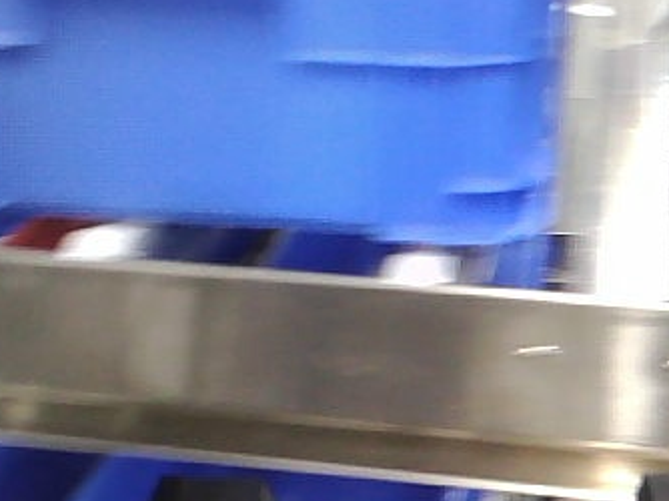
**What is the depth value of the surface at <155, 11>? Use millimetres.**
381 millimeters

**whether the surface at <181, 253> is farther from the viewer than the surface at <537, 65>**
yes

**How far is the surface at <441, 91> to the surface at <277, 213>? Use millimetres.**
83 millimeters

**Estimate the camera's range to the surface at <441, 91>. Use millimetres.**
380 millimeters

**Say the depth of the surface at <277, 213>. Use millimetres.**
406 millimeters

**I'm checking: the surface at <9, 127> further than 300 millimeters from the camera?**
yes

